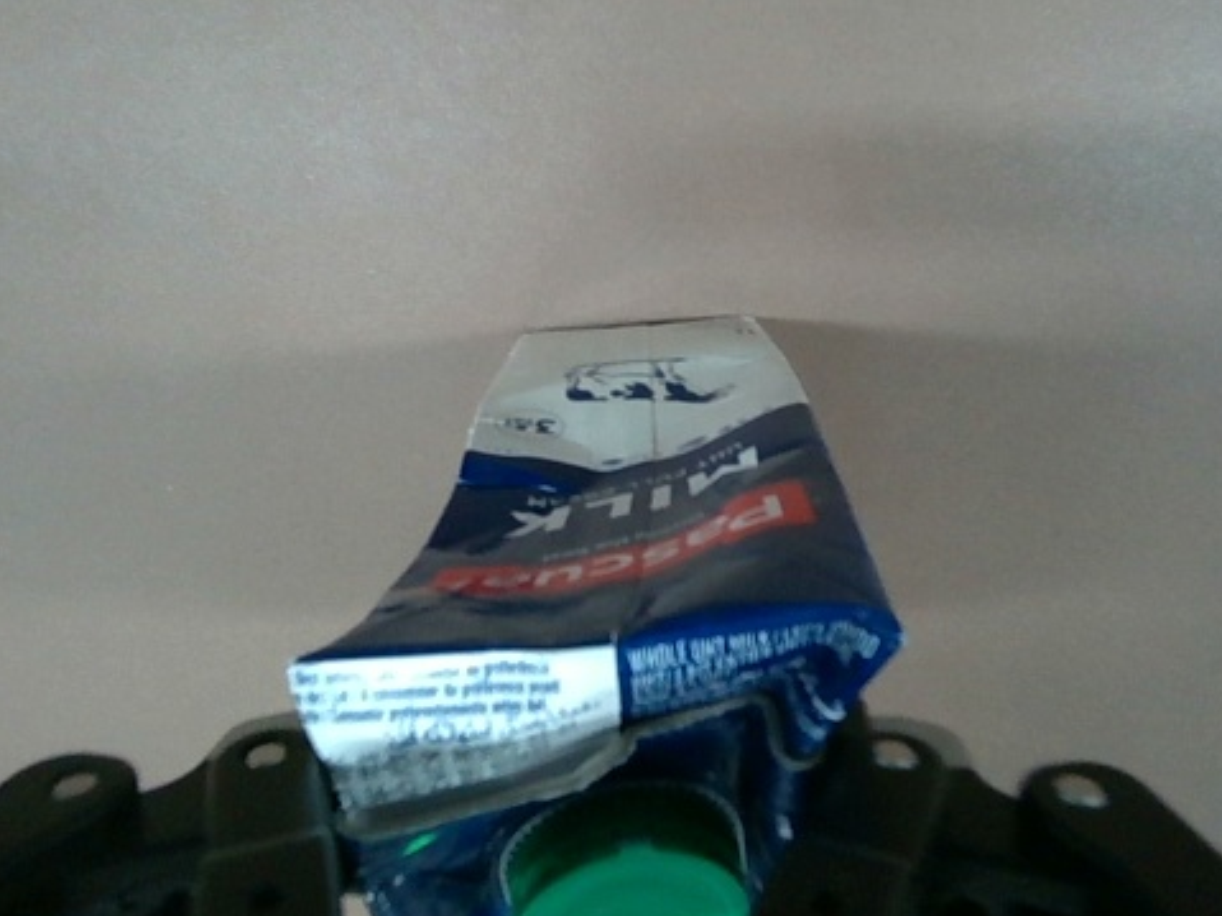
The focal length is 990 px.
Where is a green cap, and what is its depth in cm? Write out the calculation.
Position in the image: (639, 858)
Edges: (503, 858), (741, 858)
Span in the image = 741 − 503 = 238 px
Actual span ≈ 2.8 cm
Distance from the camera = focal length × actual span / span in the image = 990 × 2.8 / 238 = 11.6 cm
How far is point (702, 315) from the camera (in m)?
0.30
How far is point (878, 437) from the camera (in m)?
0.30
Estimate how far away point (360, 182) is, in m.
0.29
